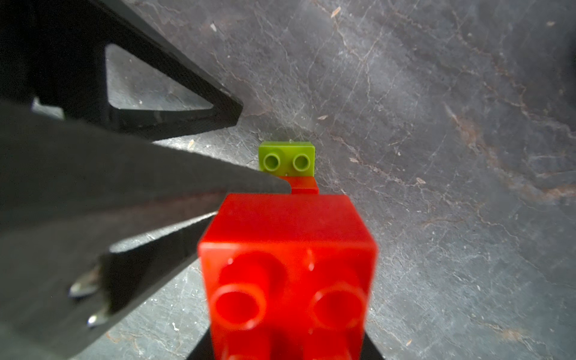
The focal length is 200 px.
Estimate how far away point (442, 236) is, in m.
0.145
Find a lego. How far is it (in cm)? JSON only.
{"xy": [307, 183], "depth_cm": 10.5}
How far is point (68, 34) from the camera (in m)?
0.066
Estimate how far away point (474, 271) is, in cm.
15.1
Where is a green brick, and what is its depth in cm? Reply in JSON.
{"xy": [285, 159], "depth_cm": 11.2}
